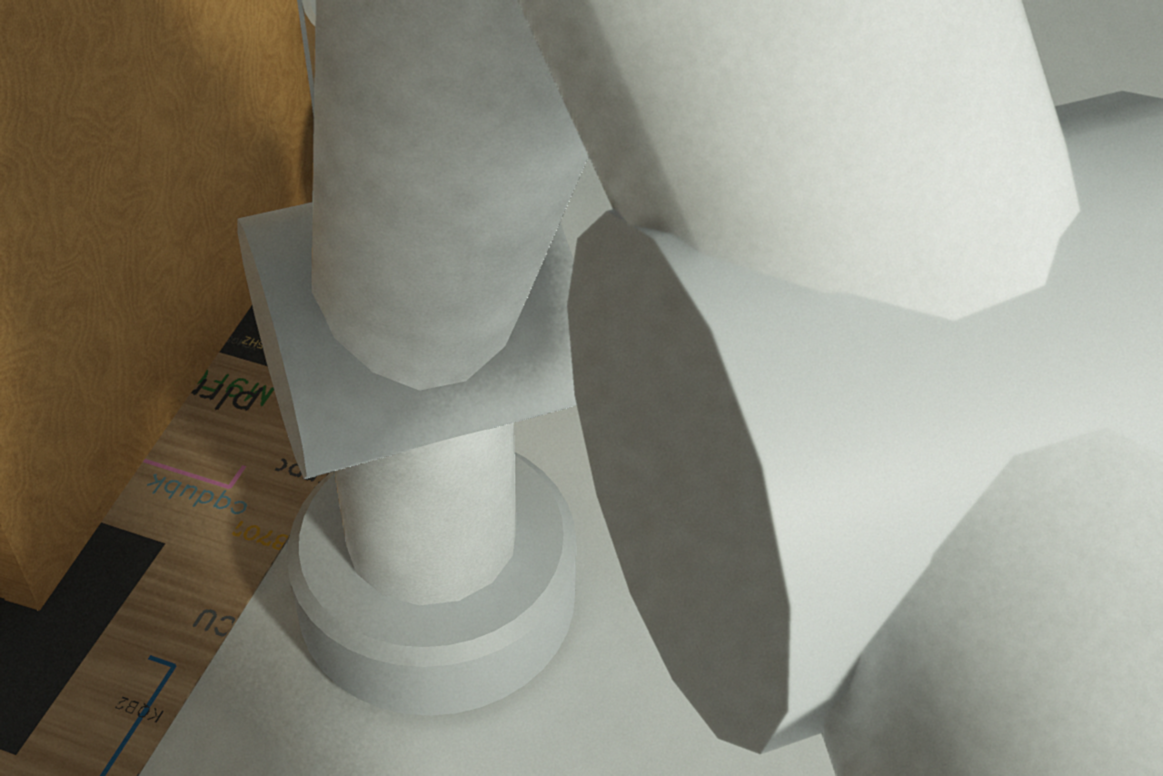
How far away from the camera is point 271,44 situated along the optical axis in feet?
1.693

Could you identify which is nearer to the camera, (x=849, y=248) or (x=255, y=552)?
(x=849, y=248)

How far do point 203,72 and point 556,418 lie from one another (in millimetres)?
169

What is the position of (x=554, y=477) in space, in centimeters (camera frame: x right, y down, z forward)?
(-0.9, 3.1, 49.7)

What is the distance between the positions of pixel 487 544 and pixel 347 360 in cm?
9.7

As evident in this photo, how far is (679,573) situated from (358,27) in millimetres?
88

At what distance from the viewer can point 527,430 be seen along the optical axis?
0.512 meters

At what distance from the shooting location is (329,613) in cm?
41.6

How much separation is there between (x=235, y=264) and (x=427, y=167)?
321 mm

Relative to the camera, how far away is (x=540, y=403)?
14.23 inches

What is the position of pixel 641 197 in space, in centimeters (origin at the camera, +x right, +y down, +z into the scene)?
(0.7, -2.1, 15.7)

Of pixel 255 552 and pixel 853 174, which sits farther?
pixel 255 552

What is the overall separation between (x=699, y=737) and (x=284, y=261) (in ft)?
0.642

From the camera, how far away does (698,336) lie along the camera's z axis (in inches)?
5.91

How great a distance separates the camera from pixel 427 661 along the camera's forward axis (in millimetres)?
408

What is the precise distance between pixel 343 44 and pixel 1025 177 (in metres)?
0.104

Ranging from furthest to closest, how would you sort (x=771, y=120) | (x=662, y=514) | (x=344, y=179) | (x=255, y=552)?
(x=255, y=552) → (x=344, y=179) → (x=662, y=514) → (x=771, y=120)

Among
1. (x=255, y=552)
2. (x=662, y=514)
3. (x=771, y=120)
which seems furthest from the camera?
(x=255, y=552)

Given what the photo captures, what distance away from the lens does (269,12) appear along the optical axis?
1.669 feet

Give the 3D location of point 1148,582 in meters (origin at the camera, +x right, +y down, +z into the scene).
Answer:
(0.057, 0.019, 0.143)

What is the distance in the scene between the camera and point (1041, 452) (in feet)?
0.494

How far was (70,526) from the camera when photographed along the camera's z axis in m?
0.460
